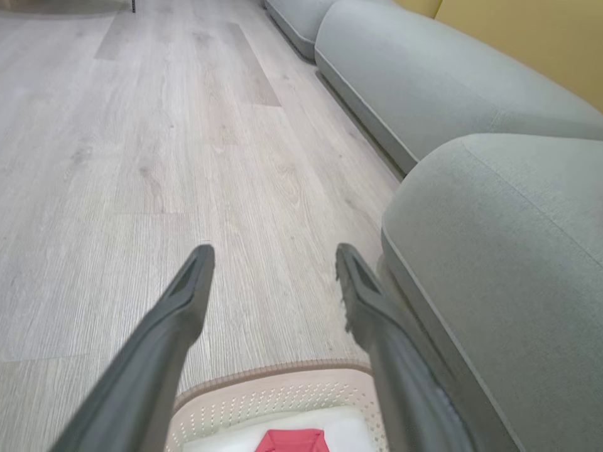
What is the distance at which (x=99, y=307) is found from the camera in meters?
0.500

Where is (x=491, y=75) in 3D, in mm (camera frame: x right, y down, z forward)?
(512, -408, 828)

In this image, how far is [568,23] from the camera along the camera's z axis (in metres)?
1.017

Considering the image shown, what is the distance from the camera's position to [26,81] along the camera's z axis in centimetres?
90.2

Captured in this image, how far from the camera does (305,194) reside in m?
0.839

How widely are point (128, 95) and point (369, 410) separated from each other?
3.646ft

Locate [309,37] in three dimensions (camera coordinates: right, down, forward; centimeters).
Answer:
(4.0, -96.1, 152.4)

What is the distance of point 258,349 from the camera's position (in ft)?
1.717

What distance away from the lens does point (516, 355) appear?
1.323 ft

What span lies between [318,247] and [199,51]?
1.220m

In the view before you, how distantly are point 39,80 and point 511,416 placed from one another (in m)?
1.446

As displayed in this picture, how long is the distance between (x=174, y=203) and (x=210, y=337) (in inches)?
13.39

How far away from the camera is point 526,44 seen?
114.9 centimetres

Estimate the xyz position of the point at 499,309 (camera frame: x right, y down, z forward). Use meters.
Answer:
(0.264, 0.112, 0.424)

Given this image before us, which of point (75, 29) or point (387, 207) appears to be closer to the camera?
point (387, 207)

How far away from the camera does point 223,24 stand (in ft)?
5.827

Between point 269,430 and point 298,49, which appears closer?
point 269,430

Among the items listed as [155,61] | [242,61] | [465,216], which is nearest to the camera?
[465,216]

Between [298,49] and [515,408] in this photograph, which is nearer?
[515,408]

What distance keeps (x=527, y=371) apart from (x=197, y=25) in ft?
6.696

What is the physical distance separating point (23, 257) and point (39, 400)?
268mm

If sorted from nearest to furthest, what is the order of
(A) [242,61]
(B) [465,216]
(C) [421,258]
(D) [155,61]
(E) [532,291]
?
(E) [532,291] < (B) [465,216] < (C) [421,258] < (D) [155,61] < (A) [242,61]

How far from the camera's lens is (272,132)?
40.54 inches
